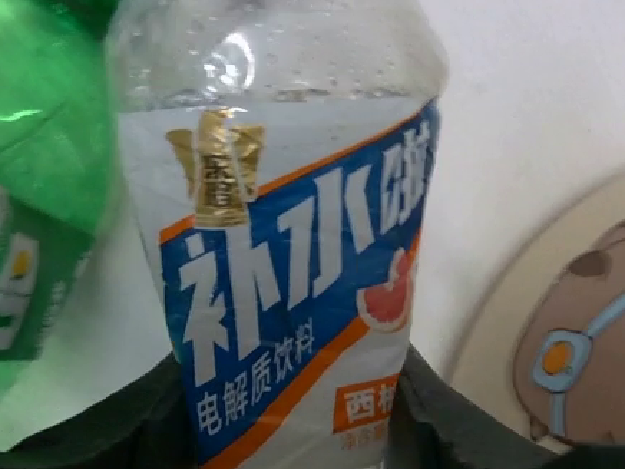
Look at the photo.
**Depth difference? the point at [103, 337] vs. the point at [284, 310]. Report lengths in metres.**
0.061

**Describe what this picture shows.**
A gripper's dark fingers are around a labelled plastic drink bottle, with a green item to its left and a round beige and brown item to its right, all against a white surface.

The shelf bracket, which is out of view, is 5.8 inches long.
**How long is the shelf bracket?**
5.8 inches

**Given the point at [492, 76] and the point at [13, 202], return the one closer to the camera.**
point at [13, 202]

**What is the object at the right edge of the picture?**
A round beige and brown item with a cartoon-like design

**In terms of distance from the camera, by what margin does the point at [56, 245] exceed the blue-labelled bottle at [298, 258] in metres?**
0.021

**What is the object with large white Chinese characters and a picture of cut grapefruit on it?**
It is a plastic bottle of electrolyte drink.

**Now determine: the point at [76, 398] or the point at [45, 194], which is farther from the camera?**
point at [76, 398]

